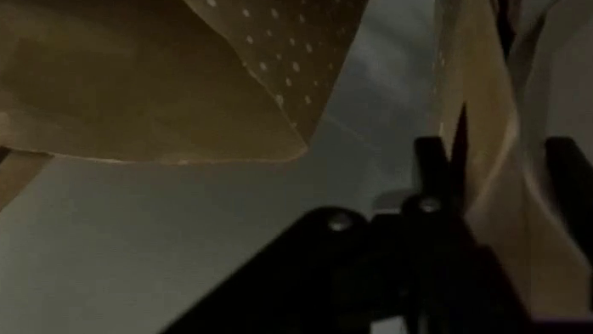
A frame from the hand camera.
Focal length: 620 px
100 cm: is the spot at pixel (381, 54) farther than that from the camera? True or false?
false

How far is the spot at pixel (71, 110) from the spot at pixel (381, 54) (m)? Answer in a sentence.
As the crow flies, the spot at pixel (71, 110) to the spot at pixel (381, 54) is 0.587 m.

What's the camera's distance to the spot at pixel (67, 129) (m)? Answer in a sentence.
From where the picture was taken, the spot at pixel (67, 129) is about 0.265 m away.

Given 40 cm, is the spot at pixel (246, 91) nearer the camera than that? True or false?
true

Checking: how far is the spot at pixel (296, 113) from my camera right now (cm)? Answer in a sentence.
The spot at pixel (296, 113) has a depth from the camera of 22.8 cm.

